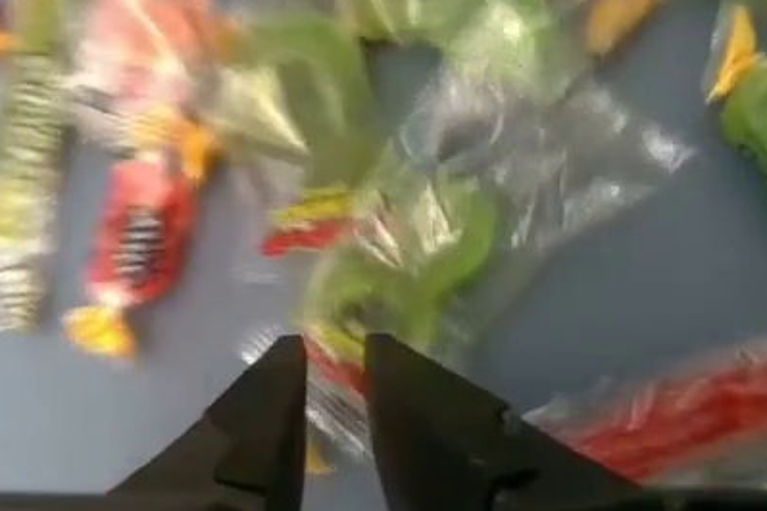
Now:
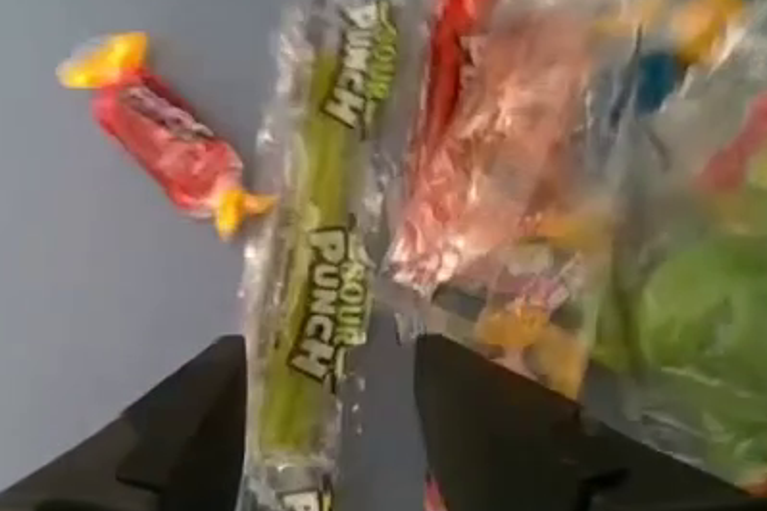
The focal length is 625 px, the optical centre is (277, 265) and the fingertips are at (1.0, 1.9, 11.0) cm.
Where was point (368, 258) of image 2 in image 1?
[59, 75]
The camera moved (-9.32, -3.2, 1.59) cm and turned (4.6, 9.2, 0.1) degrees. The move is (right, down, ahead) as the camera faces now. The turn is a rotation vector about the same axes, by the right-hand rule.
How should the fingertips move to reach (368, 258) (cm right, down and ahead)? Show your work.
In image 1: (59, 75)
Lens distortion: small
Without the rotation = (59, 75) rotated by (-4.6, -9.2, -0.1) degrees = (-55, 118)
Disparity in x = -55 - 368 = -423 px
Pixels from centre = -55 - 277 = -332 px
Depth = (focal length * move right - pixels from centre * move ahead) / disparity = (625 * (-9.32) - (-332) * 1.59) / (-423) = (-5825 - (-527.88)) / (-423) = -5297.12 / (-423) = 12.5 cm
Right of the camera = (x - centre x) * depth / focal length = (368 - 277) * 12.5 / 625 = 1.8 cm
Down from the camera = (y - centre y) * depth / focal length = (258 - 265) * 12.5 / 625 = -0.1 cm
From the fingertips = (right, down, depth) - fingertips = (1.8, -0.1, 12.5) - (1.0, 1.9, 11.0) = (0.8, -2.0, 1.5) cm
If I closed now, would that point be between the fingertips? no
